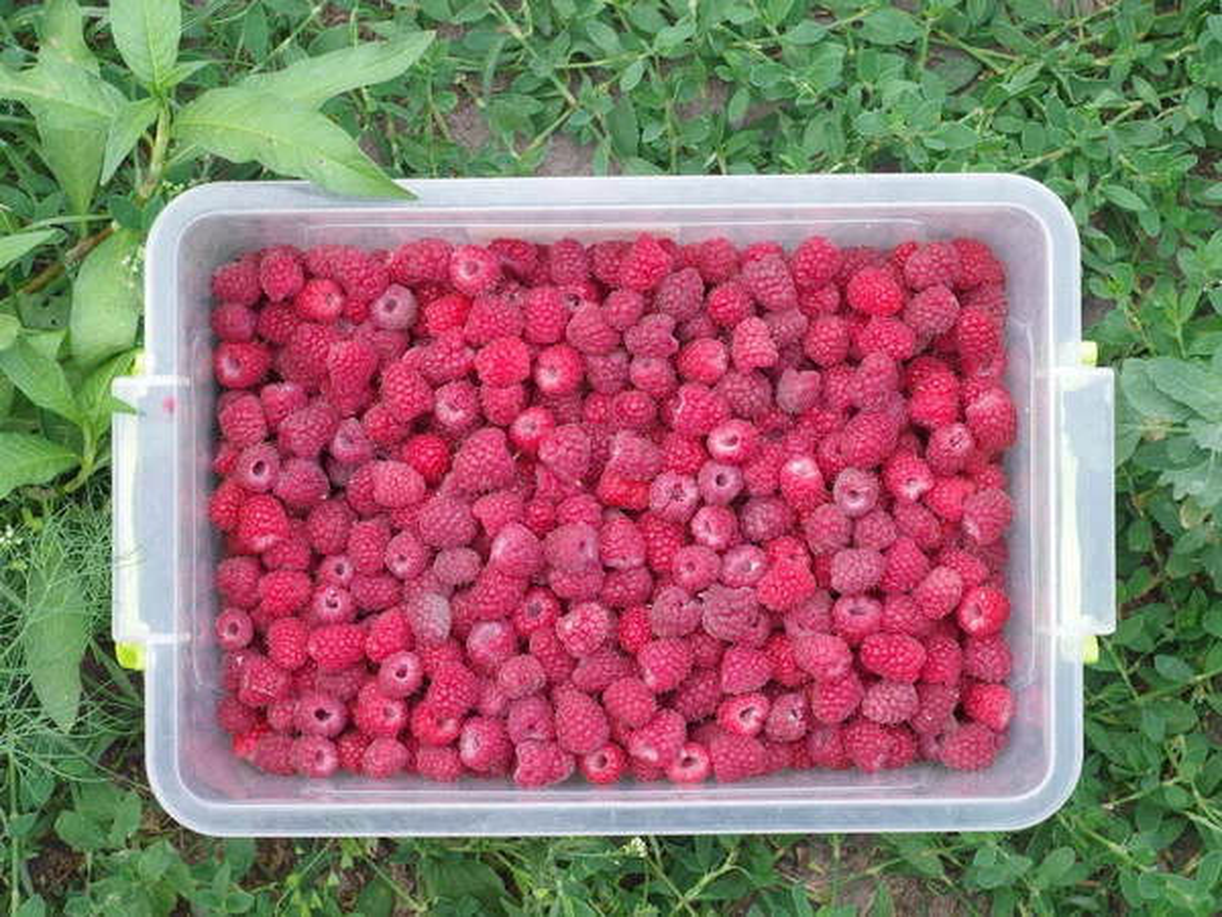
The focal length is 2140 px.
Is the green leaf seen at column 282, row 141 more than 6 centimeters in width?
Nope.
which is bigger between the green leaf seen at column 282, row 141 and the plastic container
plastic container
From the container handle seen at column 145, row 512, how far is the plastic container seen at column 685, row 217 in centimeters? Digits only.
21.9
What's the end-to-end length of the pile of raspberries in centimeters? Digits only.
28.7
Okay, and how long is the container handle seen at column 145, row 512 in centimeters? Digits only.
10.2
